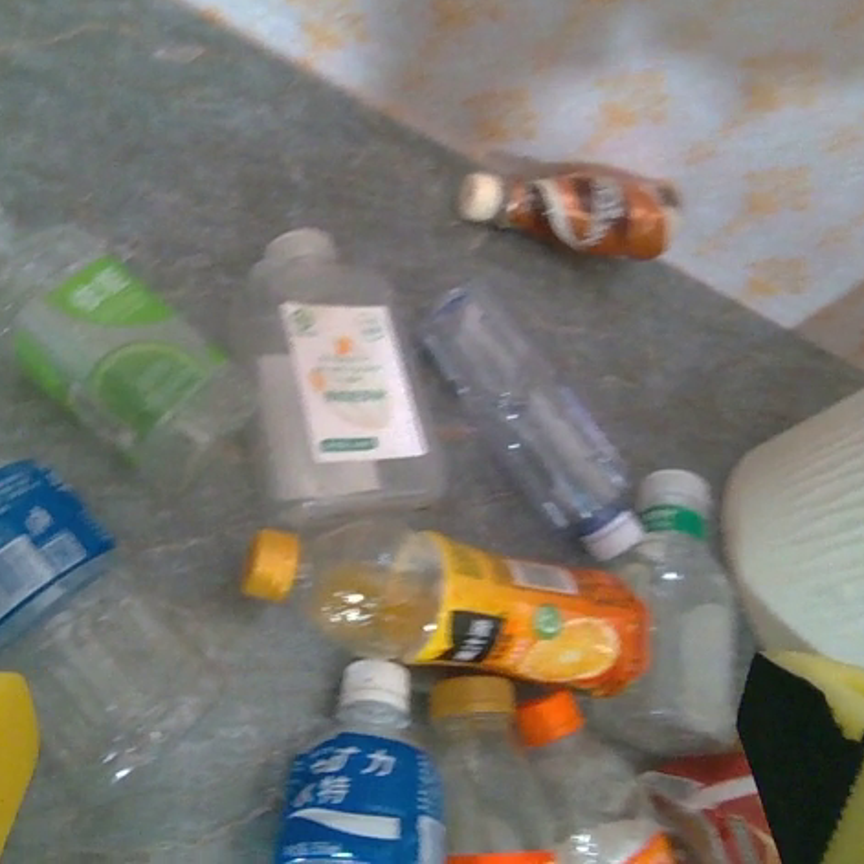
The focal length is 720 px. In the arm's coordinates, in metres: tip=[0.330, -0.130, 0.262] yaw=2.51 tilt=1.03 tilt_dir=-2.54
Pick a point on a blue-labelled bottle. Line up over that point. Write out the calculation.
Blue-labelled bottle: at (8, 556)
Going straight down, the gripper lands at: (115, 766)
Error right in the picture ≈ -0.050 m
Error up in the picture ≈ 0.065 m
Picture right, in the arm's axes = (cos(yaw), sin(yaw)) = (cos(2.51), sin(2.51)) = (-0.807, 0.590)
Picture up, in the arm's axes = (-sin(yaw), cos(yaw)) = (-0.590, -0.807)
Move = error right · picture right + error up · picture up = -0.050 · (-0.807, 0.590) + 0.065 · (-0.590, -0.807) = (0.002, -0.082) m
New position = tip + move = (0.330, -0.130) + (0.002, -0.082) = (0.332, -0.212) m
Distance to move = √(0.002² + (-0.082)²) = 0.082 m
Lined up before moving (within 0.02 m)? 0.082 ≥ 0.02, so no
